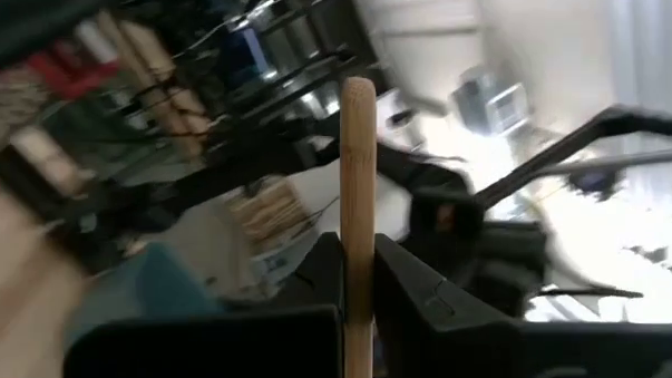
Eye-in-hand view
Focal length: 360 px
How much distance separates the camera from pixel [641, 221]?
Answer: 2308 mm
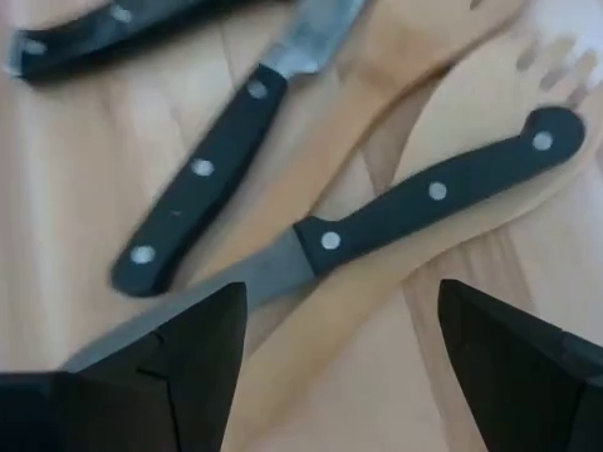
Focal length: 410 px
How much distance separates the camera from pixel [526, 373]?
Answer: 71 mm
